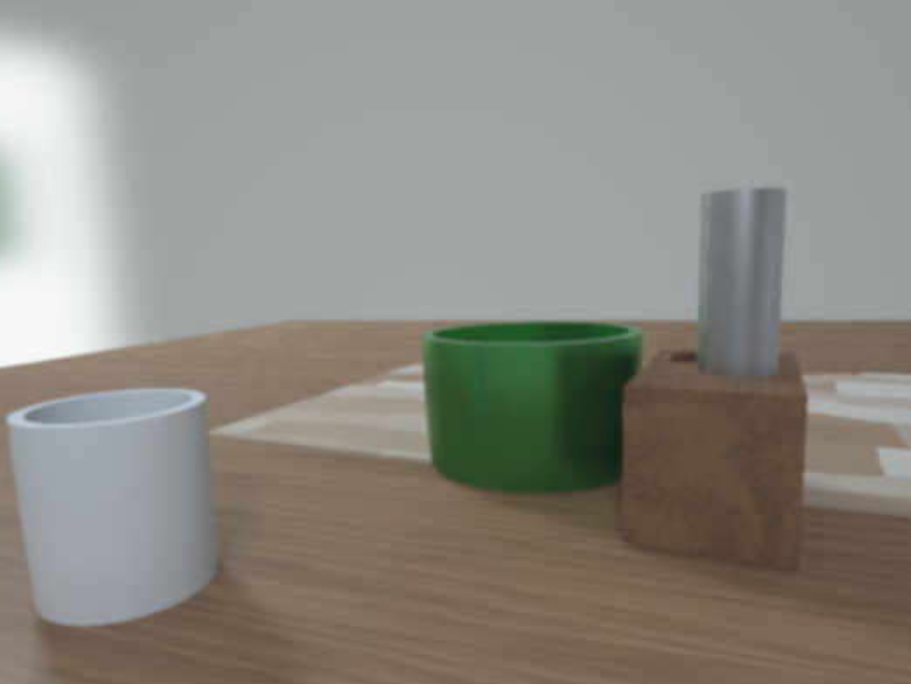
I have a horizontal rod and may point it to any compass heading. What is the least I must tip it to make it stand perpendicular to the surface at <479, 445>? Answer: Around 3 degrees
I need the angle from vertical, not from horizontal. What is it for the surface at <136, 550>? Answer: Around 1 degree
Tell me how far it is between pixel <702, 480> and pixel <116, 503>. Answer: Around 152 mm
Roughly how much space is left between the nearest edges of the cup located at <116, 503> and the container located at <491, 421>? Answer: Around 91 mm
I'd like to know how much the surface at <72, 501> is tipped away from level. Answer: Around 89 degrees
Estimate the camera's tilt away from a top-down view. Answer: Around 83 degrees
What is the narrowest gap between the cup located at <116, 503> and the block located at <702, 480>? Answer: Around 117 mm
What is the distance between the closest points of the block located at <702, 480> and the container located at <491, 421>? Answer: Around 6 mm
